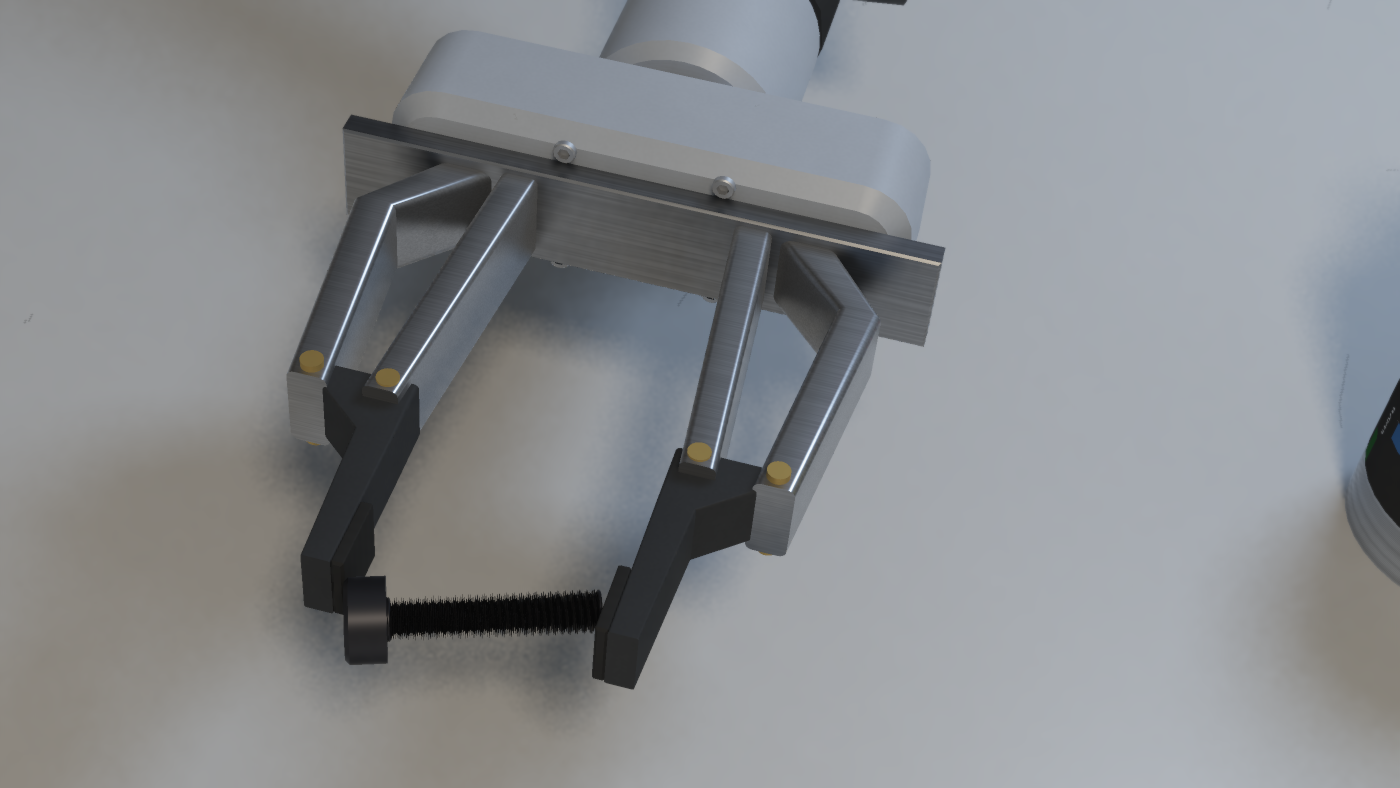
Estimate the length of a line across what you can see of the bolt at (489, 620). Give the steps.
Real size ≈ 4.4 cm
Opposite edges: (343, 620), (597, 620)
Size in pixels = 597 - 343 = 254 px
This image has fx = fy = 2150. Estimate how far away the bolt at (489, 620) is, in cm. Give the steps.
Distance = focal length * real size / size in pixels = 2150 * 4.4 / 254 = 37.2 cm
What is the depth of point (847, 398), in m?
0.416
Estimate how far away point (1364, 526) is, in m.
0.540
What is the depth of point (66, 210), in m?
0.565
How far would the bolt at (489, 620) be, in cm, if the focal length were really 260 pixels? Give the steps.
Distance = focal length * real size / size in pixels = 260 * 4.4 / 254 = 4.5 cm
